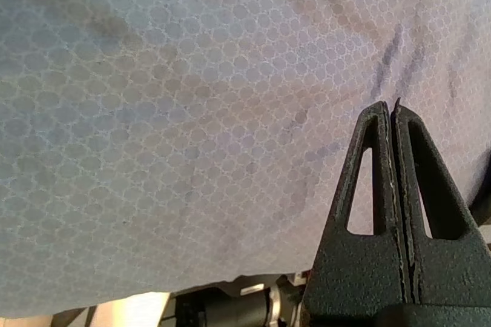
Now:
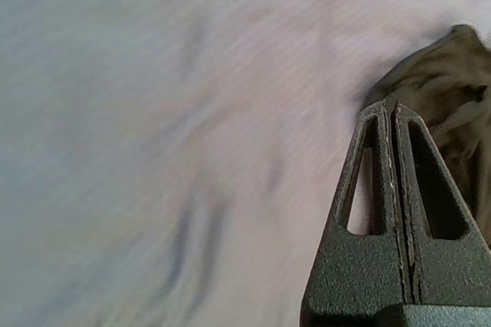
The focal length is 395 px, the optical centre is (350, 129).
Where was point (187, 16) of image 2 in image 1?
out of view
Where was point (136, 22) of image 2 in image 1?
out of view
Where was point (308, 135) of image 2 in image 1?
out of view
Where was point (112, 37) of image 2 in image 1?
out of view
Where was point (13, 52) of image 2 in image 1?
out of view
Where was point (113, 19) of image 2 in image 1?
out of view
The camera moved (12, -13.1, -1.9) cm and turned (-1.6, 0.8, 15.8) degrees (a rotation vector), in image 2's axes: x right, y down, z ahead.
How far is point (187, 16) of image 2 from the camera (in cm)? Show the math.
Match in image 1: out of view, so can't triangulate
Estimated depth ≈ 26.2 cm
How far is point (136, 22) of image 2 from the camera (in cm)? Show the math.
Match in image 1: out of view, so can't triangulate
Estimated depth ≈ 24.2 cm
